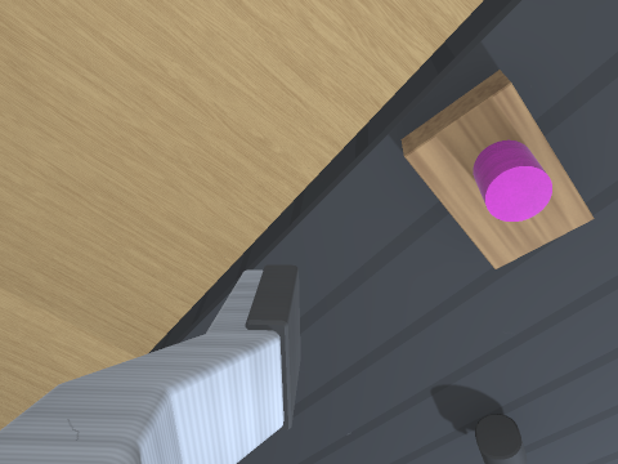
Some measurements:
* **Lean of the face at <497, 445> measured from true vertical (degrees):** 0
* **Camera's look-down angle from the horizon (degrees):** 54
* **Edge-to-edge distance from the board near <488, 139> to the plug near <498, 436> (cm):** 13.0
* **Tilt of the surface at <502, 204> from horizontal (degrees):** 0
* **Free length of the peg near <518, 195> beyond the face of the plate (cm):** 2.0
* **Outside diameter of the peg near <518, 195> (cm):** 2.2
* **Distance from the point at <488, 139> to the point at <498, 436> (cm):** 19.3
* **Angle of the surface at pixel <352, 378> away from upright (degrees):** 90
